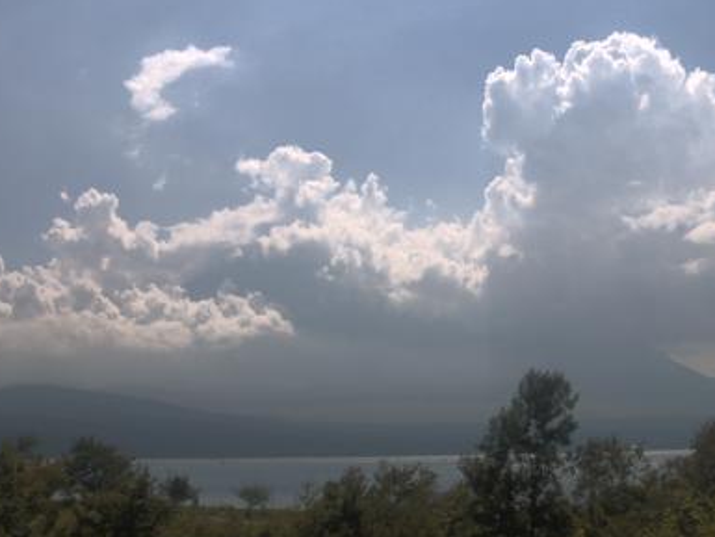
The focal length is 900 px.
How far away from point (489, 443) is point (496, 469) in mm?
1095

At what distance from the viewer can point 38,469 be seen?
3396 centimetres

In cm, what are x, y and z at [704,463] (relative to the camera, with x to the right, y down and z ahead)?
(1631, 921, 4260)

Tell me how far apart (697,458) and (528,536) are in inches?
611

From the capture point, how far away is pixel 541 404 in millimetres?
34573

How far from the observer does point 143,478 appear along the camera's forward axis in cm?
2676

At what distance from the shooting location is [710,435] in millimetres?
46108

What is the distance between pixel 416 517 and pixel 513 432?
710 centimetres

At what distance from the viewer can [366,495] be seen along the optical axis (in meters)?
27.5

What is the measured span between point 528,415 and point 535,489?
109 inches

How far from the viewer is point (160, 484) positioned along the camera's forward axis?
30312mm

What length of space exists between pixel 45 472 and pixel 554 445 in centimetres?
1923

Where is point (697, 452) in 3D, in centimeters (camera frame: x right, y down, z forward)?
(1684, 916, 4493)

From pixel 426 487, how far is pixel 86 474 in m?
24.1

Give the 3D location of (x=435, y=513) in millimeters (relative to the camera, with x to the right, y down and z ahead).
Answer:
(2737, 8645, 31511)

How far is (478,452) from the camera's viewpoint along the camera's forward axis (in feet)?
114

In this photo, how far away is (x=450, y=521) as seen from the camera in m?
32.0

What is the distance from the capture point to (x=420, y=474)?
109 feet
